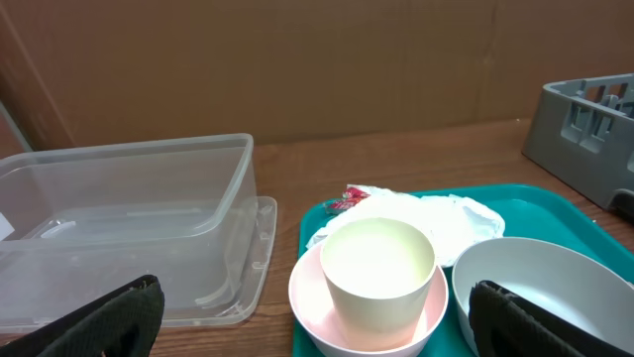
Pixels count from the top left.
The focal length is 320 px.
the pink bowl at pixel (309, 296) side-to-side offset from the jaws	left: 0.006 metres
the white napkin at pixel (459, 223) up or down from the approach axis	down
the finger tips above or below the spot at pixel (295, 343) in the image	above
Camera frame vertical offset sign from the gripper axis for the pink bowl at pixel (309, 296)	down
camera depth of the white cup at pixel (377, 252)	0.236 metres
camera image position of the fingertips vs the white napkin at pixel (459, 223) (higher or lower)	lower
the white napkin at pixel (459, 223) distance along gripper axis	0.209 metres
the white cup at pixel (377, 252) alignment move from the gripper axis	right: 0.044 metres; down: 0.079 metres
